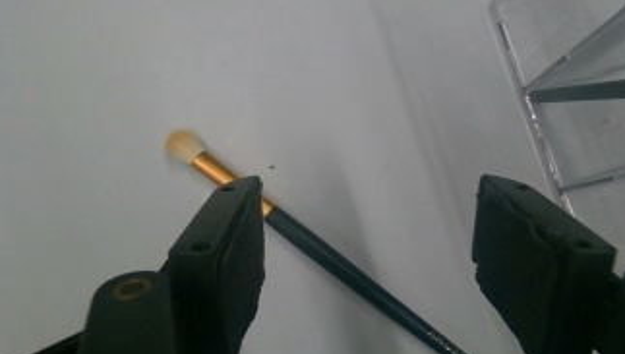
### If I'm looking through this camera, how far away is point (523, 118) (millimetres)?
164mm

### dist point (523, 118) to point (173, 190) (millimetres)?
141mm

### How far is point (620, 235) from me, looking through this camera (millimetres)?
154mm

